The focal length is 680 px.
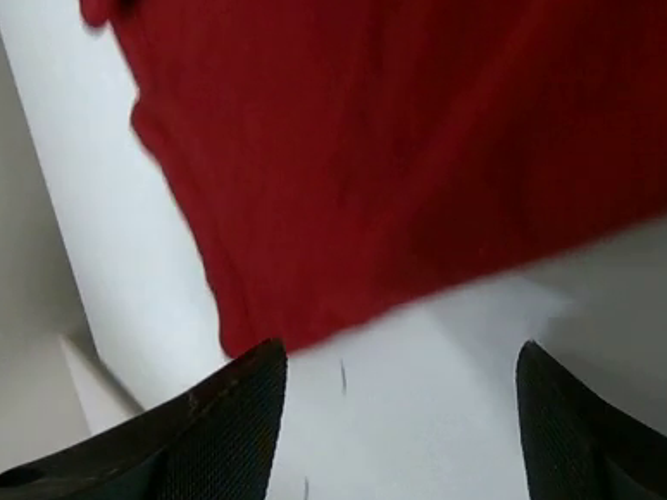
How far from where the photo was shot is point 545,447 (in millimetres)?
111

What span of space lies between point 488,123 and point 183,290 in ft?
0.699

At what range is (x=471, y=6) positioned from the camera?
5.10 inches

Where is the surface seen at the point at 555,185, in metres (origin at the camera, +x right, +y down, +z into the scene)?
(0.043, -0.013, 0.127)

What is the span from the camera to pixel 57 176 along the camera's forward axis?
430 millimetres

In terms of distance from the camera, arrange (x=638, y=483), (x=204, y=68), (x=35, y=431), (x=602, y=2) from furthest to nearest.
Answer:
(x=35, y=431) > (x=204, y=68) > (x=602, y=2) > (x=638, y=483)

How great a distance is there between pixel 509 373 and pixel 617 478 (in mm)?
83

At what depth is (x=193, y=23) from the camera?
8.64 inches

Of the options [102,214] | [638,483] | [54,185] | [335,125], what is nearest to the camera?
[638,483]

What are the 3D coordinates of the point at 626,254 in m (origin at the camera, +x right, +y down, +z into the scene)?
(0.054, 0.001, 0.118)

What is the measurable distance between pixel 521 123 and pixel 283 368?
0.075 metres

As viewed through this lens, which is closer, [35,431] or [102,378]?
[102,378]

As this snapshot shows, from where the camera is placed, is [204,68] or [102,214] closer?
[204,68]

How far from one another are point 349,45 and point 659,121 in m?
0.080

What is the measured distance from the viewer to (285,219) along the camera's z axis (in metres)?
0.216

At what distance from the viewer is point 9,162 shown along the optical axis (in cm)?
49.7

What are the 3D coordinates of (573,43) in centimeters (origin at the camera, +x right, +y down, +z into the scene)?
(4.1, -3.6, 11.3)

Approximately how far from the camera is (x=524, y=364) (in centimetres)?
13.5

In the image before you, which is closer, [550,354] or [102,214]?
[550,354]

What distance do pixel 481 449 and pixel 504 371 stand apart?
30mm

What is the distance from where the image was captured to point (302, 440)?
0.271 m

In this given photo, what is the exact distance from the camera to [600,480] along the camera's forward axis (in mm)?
76

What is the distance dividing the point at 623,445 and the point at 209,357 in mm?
258
